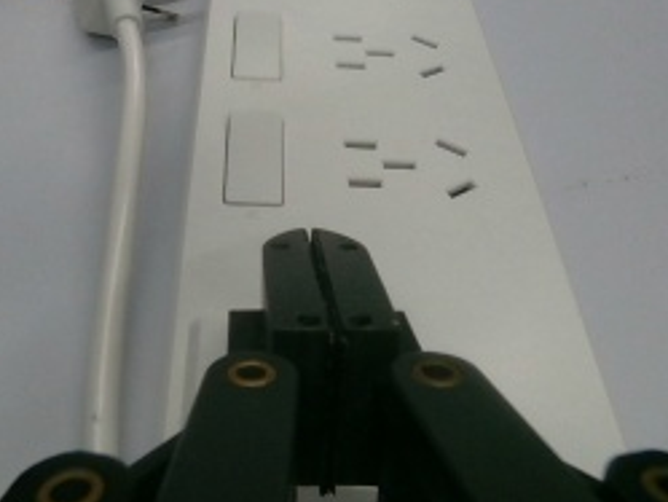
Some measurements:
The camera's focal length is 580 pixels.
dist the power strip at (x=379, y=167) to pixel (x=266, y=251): 5.8 centimetres
